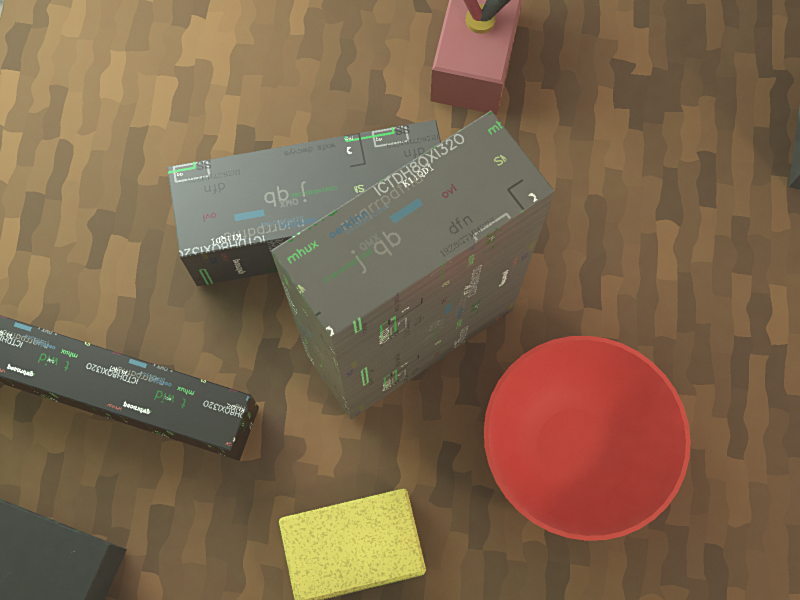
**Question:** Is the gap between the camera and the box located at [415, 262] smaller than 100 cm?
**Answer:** Yes

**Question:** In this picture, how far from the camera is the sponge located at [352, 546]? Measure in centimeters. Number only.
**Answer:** 72.0

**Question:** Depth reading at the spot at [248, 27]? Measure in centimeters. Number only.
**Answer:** 86.3

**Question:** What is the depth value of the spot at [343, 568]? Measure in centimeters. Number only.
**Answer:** 71.5

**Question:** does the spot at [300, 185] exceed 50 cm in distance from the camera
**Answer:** Yes

